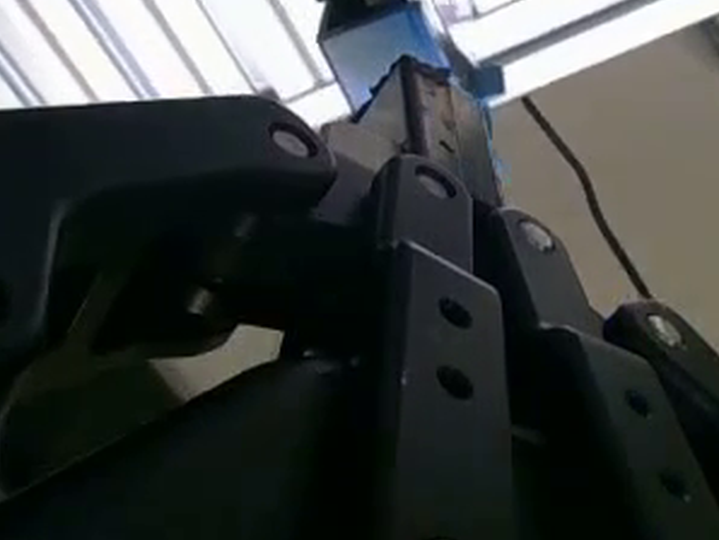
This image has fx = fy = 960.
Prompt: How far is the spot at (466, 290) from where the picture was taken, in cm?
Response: 10.1

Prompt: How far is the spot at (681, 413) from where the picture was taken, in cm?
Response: 10.8

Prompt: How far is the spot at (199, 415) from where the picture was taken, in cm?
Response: 8.1

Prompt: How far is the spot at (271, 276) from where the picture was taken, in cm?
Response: 11.2

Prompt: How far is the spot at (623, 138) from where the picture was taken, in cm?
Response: 131.1

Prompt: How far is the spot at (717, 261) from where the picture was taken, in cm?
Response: 144.1

